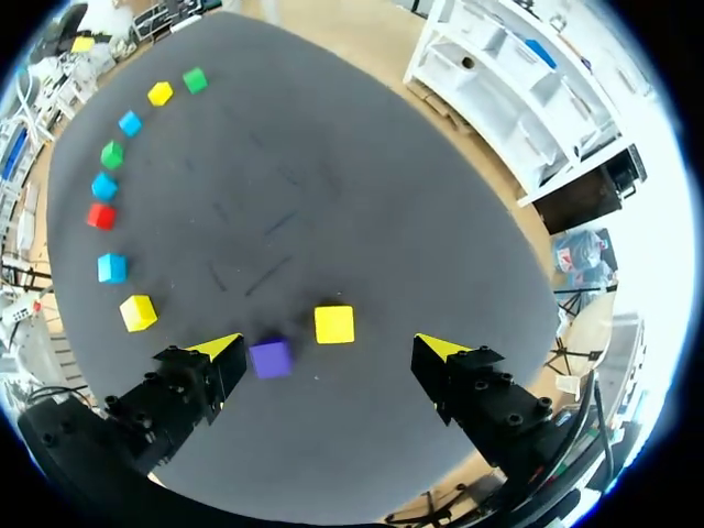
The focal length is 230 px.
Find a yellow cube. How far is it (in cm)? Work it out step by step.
Location: (333, 319)
Opposite edges: (315, 325), (353, 325)
Span in pixels = 353 - 315 = 38 px
True span ≈ 3.2 cm
Depth = focal length * true span / span in pixels = 230 * 3.2 / 38 = 19.4 cm
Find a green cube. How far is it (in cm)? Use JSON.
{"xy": [191, 81], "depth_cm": 23.1}
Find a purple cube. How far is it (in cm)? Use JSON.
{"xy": [272, 360], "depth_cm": 17.6}
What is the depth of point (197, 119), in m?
0.246
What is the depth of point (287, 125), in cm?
25.3
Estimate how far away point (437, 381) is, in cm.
7.9
